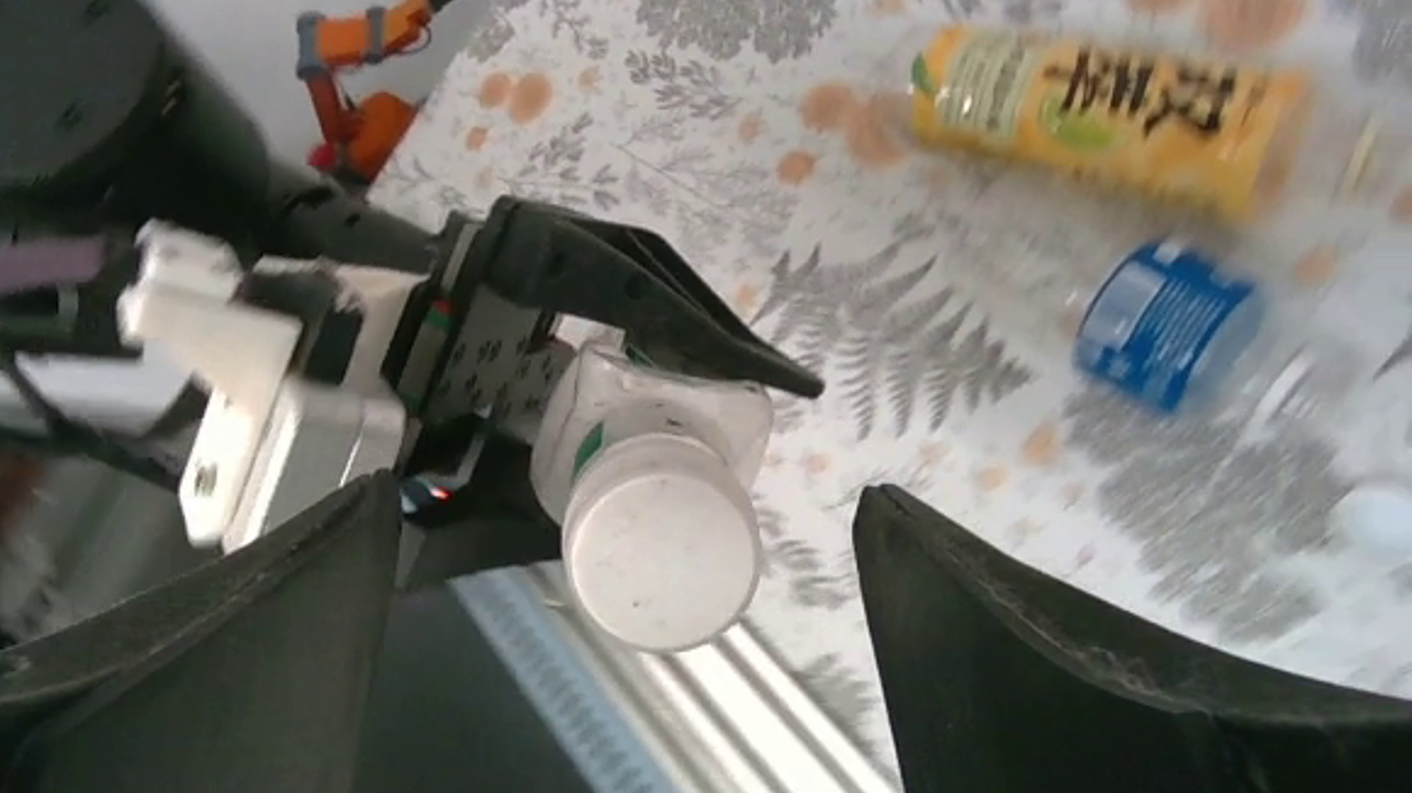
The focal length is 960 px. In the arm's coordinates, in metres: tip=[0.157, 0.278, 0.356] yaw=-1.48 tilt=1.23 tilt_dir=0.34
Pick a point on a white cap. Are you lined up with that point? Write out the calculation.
White cap: pixel (663, 548)
Spot straight below the gripper: (763, 530)
Offset right in the picture ≈ -0.017 m
Offset up in the picture ≈ -0.003 m
Picture right, in the arm's axes = (cos(yaw), sin(yaw)) = (cos(-1.48), sin(-1.48)) = (0.091, -0.996)
Picture up, in the arm's axes = (-sin(yaw), cos(yaw)) = (0.996, 0.091)
Move = offset right × picture right + offset up × picture up = -0.017 × (0.091, -0.996) + (-0.003) × (0.996, 0.091) = (-0.005, 0.017) m
New position = tip + move = (0.157, 0.278) + (-0.005, 0.017) = (0.152, 0.295) m
Length of the move = √((-0.005)² + 0.017²) = 0.018 m
Lined up (within 0.02 m)? 0.018 < 0.02, so yes
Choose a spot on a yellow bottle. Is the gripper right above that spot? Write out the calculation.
Yellow bottle: pixel (1194, 130)
Spot straight below the gripper: (763, 530)
Offset right in the picture ≈ 0.076 m
Offset up in the picture ≈ 0.180 m
Picture right, in the arm's axes = (cos(yaw), sin(yaw)) = (cos(-1.48), sin(-1.48)) = (0.091, -0.996)
Picture up, in the arm's axes = (-sin(yaw), cos(yaw)) = (0.996, 0.091)
Move = offset right × picture right + offset up × picture up = 0.076 × (0.091, -0.996) + 0.180 × (0.996, 0.091) = (0.186, -0.059) m
New position = tip + move = (0.157, 0.278) + (0.186, -0.059) = (0.343, 0.219) m
Length of the move = √(0.186² + (-0.059)²) = 0.195 m
Lined up (within 0.02 m)? 0.195 ≥ 0.02, so no
